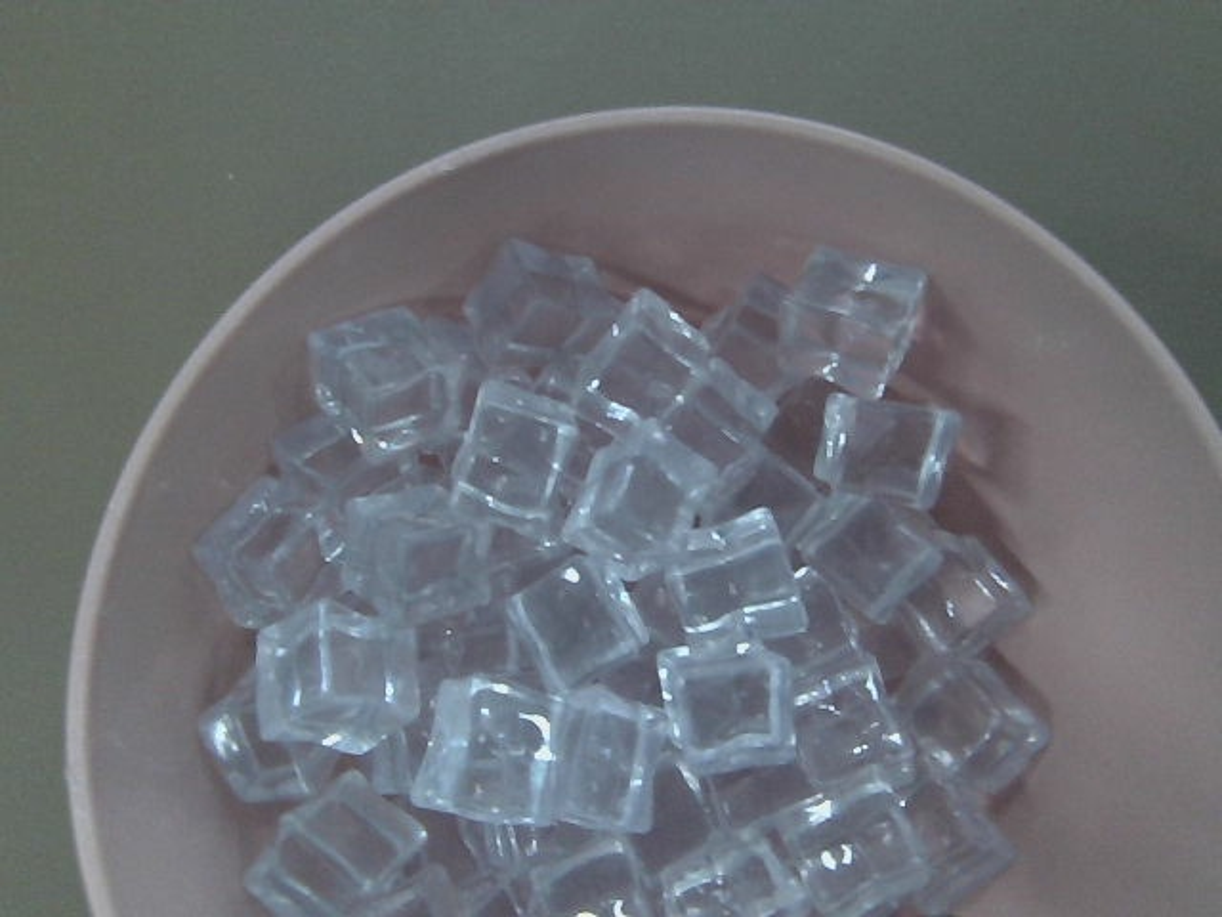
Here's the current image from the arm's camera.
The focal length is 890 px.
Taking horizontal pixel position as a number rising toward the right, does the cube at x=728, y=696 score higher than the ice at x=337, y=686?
yes
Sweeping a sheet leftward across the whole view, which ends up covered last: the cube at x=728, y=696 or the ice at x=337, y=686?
the ice
